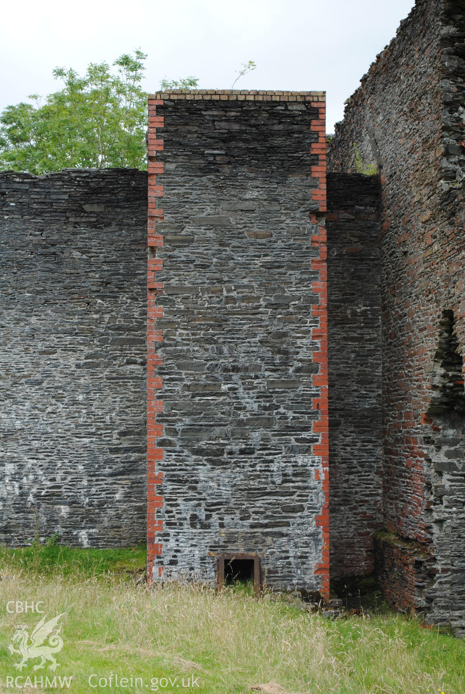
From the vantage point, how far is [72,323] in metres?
9.48

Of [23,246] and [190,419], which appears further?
[23,246]

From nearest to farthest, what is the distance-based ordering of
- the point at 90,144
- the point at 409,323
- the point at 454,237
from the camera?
the point at 454,237 → the point at 409,323 → the point at 90,144

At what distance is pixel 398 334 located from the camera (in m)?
8.84

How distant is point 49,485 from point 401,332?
5.97 metres

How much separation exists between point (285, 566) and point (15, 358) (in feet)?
17.4

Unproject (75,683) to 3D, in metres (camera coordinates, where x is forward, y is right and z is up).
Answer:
(4.67, -1.27, -2.71)

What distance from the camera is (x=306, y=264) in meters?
8.20

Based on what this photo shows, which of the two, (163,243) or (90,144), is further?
(90,144)

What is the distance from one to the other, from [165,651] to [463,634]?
4046 millimetres

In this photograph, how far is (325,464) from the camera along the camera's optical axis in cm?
790

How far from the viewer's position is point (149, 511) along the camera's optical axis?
7.70 meters

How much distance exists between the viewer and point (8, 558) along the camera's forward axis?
28.7 ft

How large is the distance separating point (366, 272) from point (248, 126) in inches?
121

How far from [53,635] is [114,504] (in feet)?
12.0

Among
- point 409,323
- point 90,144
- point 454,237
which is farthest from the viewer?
point 90,144

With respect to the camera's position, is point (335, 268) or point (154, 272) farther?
point (335, 268)

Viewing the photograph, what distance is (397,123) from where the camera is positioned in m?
9.05

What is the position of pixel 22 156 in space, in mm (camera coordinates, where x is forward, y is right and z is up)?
(20578, -7473, 6776)

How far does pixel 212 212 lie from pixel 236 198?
0.40 metres

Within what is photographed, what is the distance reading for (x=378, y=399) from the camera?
9.45 m

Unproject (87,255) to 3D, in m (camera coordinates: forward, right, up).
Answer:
(9.55, -2.40, 1.51)

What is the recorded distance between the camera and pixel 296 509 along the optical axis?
7.80 m
